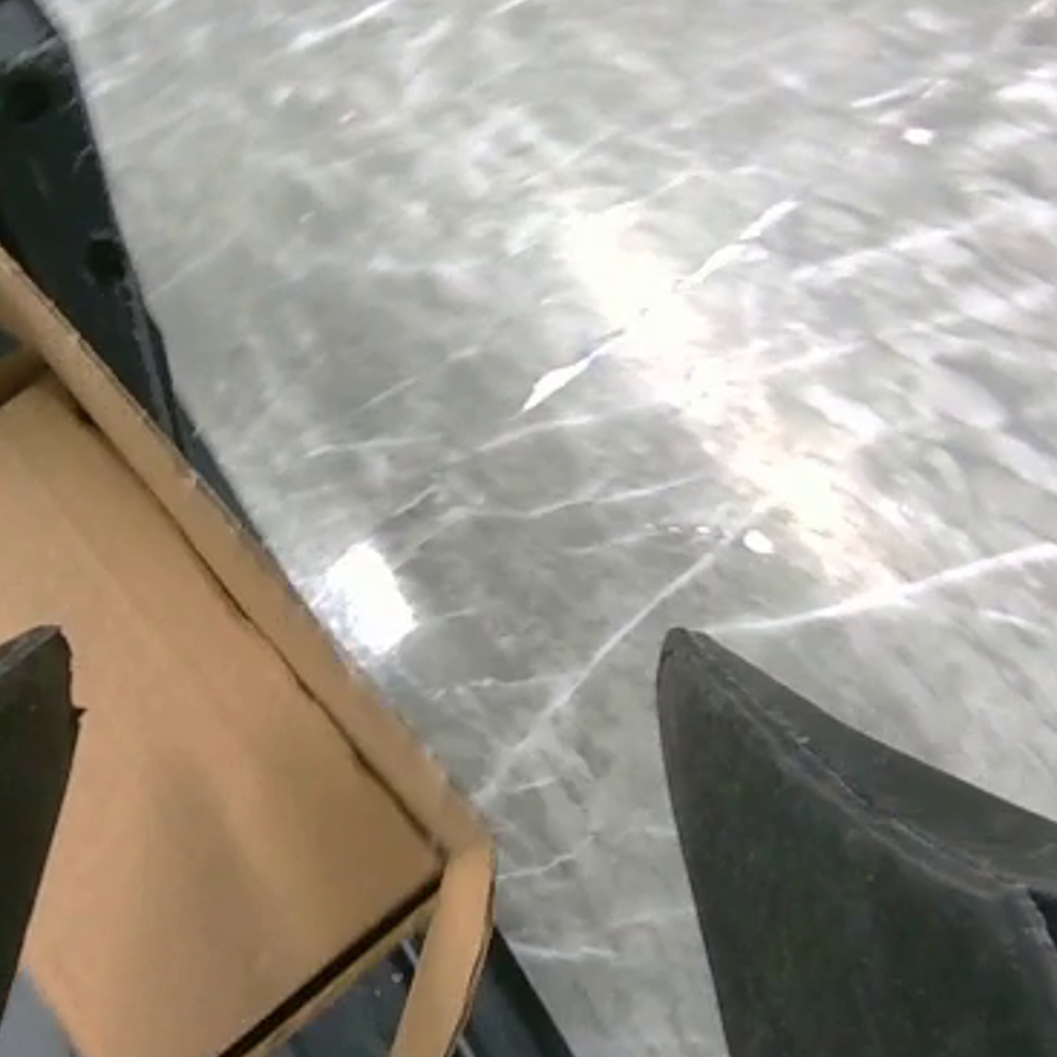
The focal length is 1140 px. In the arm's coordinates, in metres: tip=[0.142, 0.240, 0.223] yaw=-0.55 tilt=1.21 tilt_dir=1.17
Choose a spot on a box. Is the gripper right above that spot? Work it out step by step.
Box: at (260, 828)
Where the gripper would land: (656, 782)
Gap right in the picture ~ -0.026 m
Gap up in the picture ~ -0.021 m
Picture right, in the arm's axes = (cos(yaw), sin(yaw)) = (cos(-0.55), sin(-0.55)) = (0.853, -0.523)
Picture up, in the arm's axes = (-sin(yaw), cos(yaw)) = (0.523, 0.853)
Move = gap right * picture right + gap up * picture up = -0.026 * (0.853, -0.523) + (-0.021) * (0.523, 0.853) = (-0.033, -0.004) m
Goal = tip + move = (0.142, 0.240) + (-0.033, -0.004) = (0.109, 0.236) m
Length of the move = sqrt((-0.033)**2 + (-0.004)**2) = 0.033 m
Lined up (within 0.02 m)? 0.033 >= 0.02, so no
